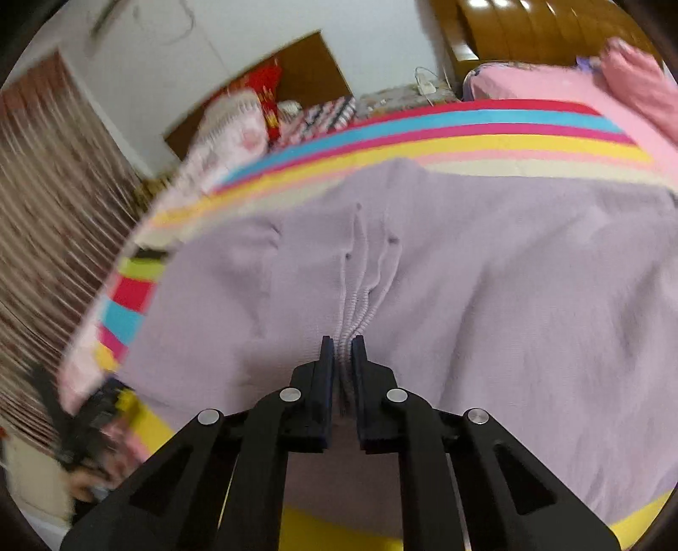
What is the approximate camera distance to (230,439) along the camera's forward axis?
2.54 inches

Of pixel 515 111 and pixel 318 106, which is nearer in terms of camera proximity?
pixel 515 111

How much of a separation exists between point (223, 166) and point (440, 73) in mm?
1279

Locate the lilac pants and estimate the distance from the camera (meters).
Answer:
[487,288], 0.146 meters

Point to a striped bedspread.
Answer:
(467, 135)

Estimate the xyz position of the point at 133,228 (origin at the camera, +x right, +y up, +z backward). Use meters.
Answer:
(-1.819, 0.451, -1.716)

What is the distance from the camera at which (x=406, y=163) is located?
234 mm

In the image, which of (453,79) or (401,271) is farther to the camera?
(453,79)

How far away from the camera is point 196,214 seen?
1.514 ft

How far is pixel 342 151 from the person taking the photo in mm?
356

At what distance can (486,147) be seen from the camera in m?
0.238

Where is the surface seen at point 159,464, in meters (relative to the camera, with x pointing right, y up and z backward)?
(-0.050, -0.051, -0.045)

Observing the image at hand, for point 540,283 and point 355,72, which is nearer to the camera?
point 540,283

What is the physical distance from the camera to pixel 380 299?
0.526ft

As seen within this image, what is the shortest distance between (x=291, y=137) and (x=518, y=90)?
1.007 meters

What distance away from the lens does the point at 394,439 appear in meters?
0.065

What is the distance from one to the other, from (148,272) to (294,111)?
53.31 inches

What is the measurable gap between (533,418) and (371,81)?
1649 millimetres

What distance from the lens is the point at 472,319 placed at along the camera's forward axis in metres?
0.138
